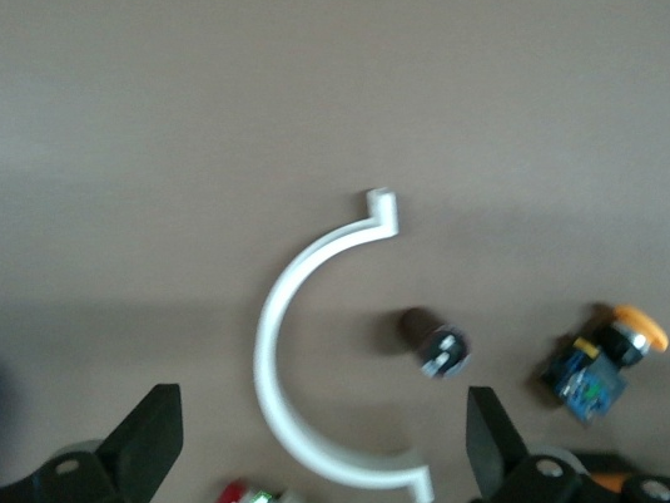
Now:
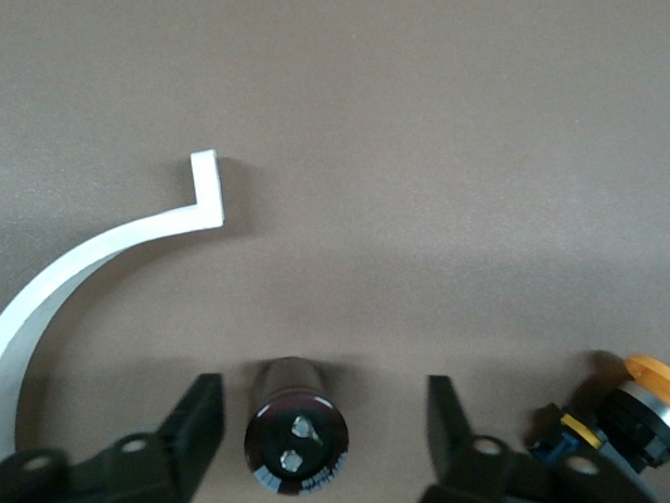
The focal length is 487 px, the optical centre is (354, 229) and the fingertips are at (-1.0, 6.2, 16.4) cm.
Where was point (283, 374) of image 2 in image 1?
[425, 315]
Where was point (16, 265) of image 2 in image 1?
[275, 258]
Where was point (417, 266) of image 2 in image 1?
[492, 253]
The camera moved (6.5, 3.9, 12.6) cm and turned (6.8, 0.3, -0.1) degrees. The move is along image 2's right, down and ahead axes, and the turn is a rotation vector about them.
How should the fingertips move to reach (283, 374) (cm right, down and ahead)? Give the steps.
Match in image 1: (425, 315)
Lens distortion: small
With the camera's turn undone = (425, 315) rotated by (-6.8, -0.3, 0.1) degrees = (424, 376)
Parallax in x = 424 - 283 = 141 px
Pixels from centre = 424 - 354 = 70 px
Depth = (focal length × move right - pixels from centre × move ahead) / parallax = (487 × 6.5 - 70 × 12.6) / 141 = (3165.5 - 882) / 141 = 2283.5 / 141 = 16.2 cm
Right of the camera = (x - centre x) × depth / focal length = (283 - 354) × 16.2 / 487 = -2.4 cm
Down from the camera = (y - centre y) × depth / focal length = (374 - 229) × 16.2 / 487 = 4.8 cm
From the fingertips = (right, down, depth) - fingertips = (-2.4, 4.8, 16.2) - (-1.0, 6.2, 16.4) = (-1.4, -1.4, -0.2) cm
Between the fingers? maybe
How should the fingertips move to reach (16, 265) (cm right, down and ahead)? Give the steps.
Match in image 1: (275, 258)
Lens distortion: small
With the camera's turn undone = (275, 258) rotated by (-6.8, -0.3, 0.1) degrees = (271, 317)
Parallax in x = 271 - 16 = 255 px
Pixels from centre = 271 - 354 = -83 px
Depth = (focal length × move right - pixels from centre × move ahead) / parallax = (487 × 6.5 - (-83) × 12.6) / 255 = (3165.5 - (-1045.8)) / 255 = 4211.3 / 255 = 16.5 cm
Right of the camera = (x - centre x) × depth / focal length = (16 - 354) × 16.5 / 487 = -11.5 cm
Down from the camera = (y - centre y) × depth / focal length = (265 - 229) × 16.5 / 487 = 1.2 cm
From the fingertips = (right, down, depth) - fingertips = (-11.5, 1.2, 16.5) - (-1.0, 6.2, 16.4) = (-10.5, -5.0, 0.1) cm
Between the fingers? no
